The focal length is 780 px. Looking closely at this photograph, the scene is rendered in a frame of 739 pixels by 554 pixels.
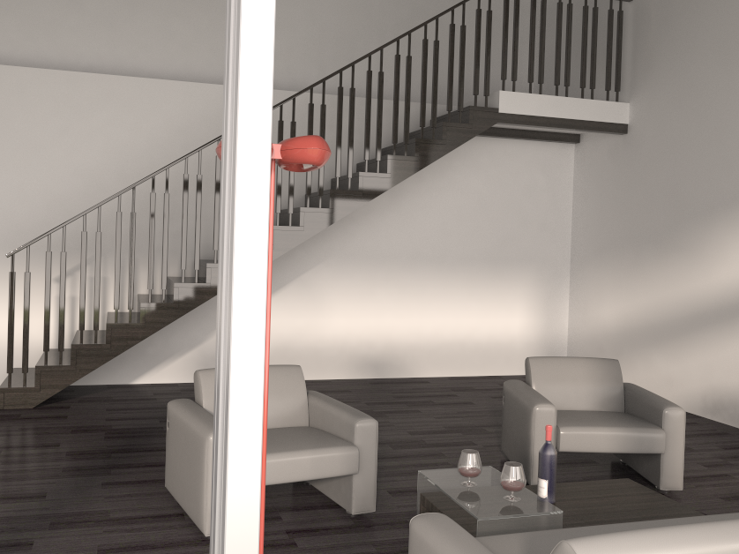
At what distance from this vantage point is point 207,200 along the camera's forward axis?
7812 millimetres

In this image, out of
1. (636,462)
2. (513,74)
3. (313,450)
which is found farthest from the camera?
(513,74)

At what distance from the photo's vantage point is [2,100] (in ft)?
23.6

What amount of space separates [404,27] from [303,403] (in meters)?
6.12

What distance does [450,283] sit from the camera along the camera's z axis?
868 centimetres

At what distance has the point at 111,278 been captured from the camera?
7.57 meters

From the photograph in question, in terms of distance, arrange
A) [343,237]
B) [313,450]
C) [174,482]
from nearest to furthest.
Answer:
1. [313,450]
2. [174,482]
3. [343,237]

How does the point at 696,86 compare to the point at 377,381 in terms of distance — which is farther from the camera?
the point at 377,381

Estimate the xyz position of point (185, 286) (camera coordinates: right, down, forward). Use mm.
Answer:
(-1605, 80, 6817)

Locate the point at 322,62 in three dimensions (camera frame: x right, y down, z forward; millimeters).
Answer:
(-555, -2527, 9117)

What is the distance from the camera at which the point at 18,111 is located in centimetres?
724

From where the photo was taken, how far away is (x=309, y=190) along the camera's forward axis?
7123 mm

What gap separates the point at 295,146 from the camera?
7.61ft

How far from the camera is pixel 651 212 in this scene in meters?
7.76

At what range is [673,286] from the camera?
7.45 meters

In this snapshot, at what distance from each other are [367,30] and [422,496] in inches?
266

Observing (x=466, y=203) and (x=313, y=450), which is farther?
(x=466, y=203)

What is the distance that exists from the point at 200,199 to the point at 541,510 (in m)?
4.42

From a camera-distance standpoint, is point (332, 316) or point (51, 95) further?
point (332, 316)

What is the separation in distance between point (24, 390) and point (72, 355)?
46 centimetres

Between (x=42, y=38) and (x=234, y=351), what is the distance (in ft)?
26.6

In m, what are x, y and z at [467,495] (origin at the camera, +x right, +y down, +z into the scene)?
(0.44, 0.98, 3.55)

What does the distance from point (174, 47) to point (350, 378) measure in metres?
4.13
